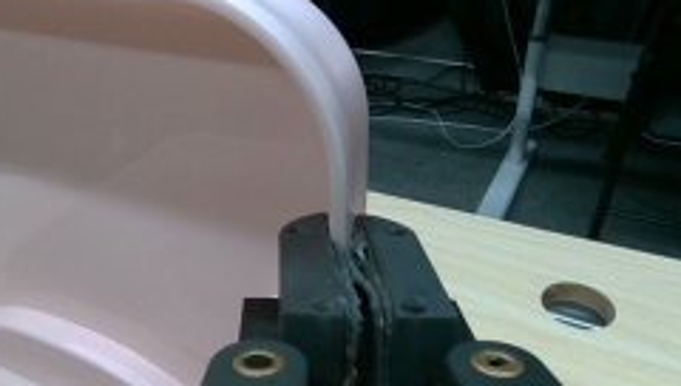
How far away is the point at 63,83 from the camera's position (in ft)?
0.559

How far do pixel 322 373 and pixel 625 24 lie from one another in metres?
1.760

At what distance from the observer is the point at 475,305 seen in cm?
44.7

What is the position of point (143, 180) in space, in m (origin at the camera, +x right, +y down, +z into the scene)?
(-0.058, -0.004, 0.176)

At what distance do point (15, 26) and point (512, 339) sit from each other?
0.356 m

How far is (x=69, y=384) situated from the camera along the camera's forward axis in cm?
22.2

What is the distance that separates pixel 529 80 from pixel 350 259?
163.5 cm

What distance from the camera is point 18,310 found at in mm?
228

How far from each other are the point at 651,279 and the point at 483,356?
0.456 meters

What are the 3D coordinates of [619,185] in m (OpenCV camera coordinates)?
(0.769, -0.017, 1.778)

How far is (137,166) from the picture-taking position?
6.88 inches

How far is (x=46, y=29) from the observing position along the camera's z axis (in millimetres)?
163

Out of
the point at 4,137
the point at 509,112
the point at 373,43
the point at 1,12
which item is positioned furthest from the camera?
the point at 373,43

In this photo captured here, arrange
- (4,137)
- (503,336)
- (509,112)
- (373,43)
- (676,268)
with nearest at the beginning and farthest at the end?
(4,137) → (503,336) → (676,268) → (509,112) → (373,43)

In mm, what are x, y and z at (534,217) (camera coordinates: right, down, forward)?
(502, 65, 1653)

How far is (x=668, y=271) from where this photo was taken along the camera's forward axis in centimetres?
48.4

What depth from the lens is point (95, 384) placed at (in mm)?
218

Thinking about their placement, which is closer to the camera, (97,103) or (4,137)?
(97,103)

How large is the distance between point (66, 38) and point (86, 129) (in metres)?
0.027

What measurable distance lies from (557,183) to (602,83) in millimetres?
311

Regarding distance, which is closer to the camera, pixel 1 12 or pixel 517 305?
pixel 1 12

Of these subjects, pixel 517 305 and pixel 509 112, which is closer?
pixel 517 305

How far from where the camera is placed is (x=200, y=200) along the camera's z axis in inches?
6.72
